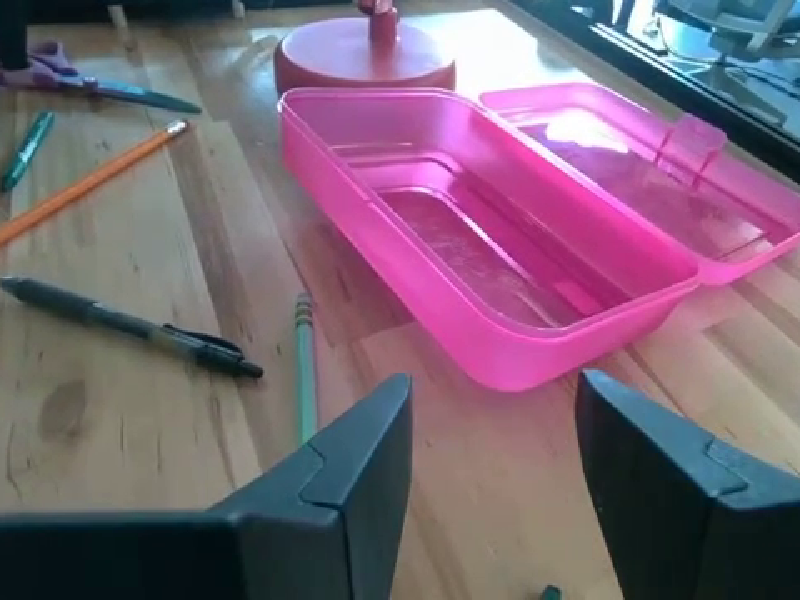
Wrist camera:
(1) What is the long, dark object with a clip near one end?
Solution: It is a black pen.
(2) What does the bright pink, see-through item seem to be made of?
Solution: Translucent plastic
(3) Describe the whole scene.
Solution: An open, empty pink box with a hinged lid sits on a wooden tabletop, with a round reddish object behind it. To its left are writing tools, including an orange pencil, a mint-green pencil and a black pen, along with a pair of scissors. Two dark gripper fingers reach in from the bottom of the view.
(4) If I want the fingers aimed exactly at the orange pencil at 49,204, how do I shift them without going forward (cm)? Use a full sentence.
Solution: The planar move that aligns the end effector with the orange pencil at 49,204 is 22.8 cm to the left and 0.2 cm up.
